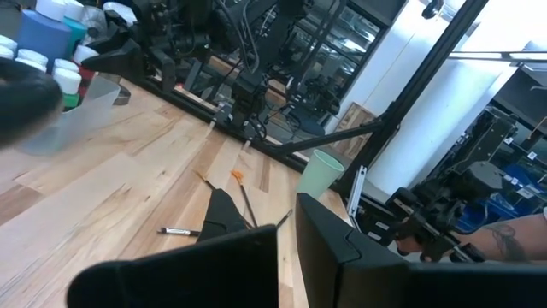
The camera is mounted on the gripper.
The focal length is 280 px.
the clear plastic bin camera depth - 41.1 centimeters
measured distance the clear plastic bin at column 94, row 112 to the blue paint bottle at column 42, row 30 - 11.7 centimeters
